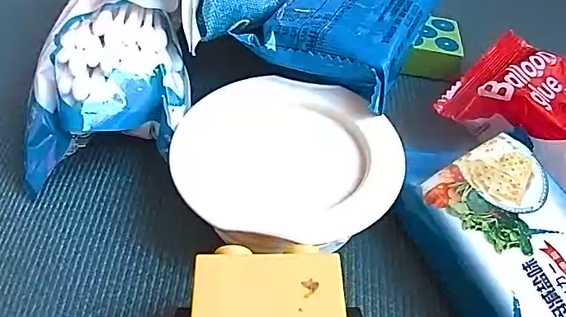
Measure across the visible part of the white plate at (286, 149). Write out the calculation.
Actual size ≈ 6.5 cm
Edges: (171, 144), (403, 182)
Size in pixels = √((403 - 171)² + (182 - 144)²) = 235 px
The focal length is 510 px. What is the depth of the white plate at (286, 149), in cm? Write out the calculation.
Depth = focal length · actual size / size in pixels = 510 · 6.5 / 235 = 14.1 cm
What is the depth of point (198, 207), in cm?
12.7
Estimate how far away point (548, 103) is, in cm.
15.5
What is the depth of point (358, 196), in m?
0.132
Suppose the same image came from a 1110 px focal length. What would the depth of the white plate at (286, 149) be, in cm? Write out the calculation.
Depth = focal length · actual size / size in pixels = 1110 · 6.5 / 235 = 30.7 cm
